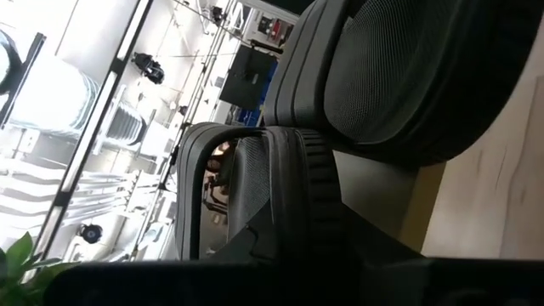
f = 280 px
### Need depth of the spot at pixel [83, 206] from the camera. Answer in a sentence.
The distance between the lens and the spot at pixel [83, 206] is 344 cm.

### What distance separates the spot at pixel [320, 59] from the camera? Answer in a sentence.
The depth of the spot at pixel [320, 59] is 12 cm.

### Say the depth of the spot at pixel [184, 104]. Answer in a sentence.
The estimated depth of the spot at pixel [184, 104] from the camera is 454 cm.

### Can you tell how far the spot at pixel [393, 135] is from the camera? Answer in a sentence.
The range from the camera to the spot at pixel [393, 135] is 10 cm.

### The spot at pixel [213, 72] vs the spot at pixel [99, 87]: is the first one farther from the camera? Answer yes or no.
yes

